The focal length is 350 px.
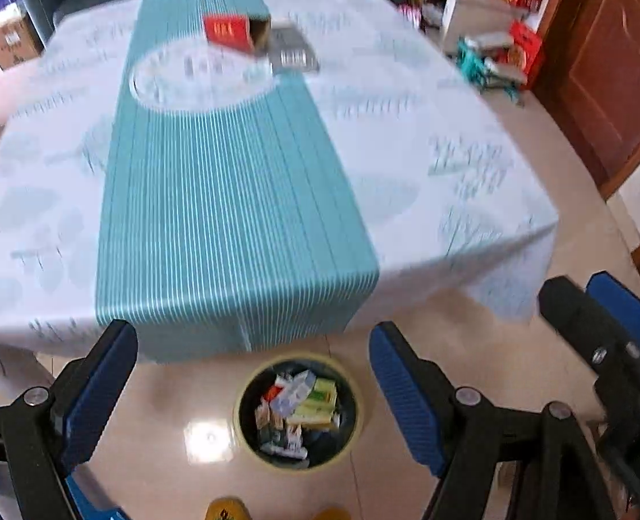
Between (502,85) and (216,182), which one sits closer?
(216,182)

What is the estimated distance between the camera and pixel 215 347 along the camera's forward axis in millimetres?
380

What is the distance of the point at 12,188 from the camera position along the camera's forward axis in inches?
11.45

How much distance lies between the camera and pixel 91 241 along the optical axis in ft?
0.929

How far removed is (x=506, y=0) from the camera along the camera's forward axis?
1456mm

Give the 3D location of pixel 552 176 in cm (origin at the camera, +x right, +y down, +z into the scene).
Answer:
(117.5, -36.5, 143.8)

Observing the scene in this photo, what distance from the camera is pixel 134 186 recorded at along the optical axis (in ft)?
1.038

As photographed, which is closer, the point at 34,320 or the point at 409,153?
the point at 34,320

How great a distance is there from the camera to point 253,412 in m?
0.788

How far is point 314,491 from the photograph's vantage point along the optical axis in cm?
80.8

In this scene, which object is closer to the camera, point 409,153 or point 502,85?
point 409,153

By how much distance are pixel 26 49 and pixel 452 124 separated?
2580 mm

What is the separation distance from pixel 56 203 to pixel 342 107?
353 mm

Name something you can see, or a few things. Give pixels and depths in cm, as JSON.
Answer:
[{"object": "table", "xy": [466, 186], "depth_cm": 36.4}]

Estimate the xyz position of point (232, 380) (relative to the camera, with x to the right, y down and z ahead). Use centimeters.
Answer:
(-22.7, 33.2, 90.8)

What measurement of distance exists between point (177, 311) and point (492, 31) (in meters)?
2.278

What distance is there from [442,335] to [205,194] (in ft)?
2.954

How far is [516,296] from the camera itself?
0.481m
